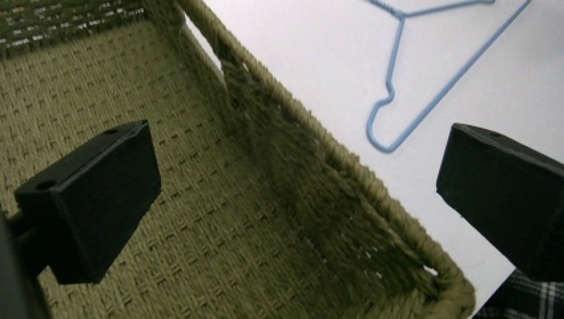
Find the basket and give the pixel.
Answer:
200,200
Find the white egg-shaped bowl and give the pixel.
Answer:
White egg-shaped bowl not visible.
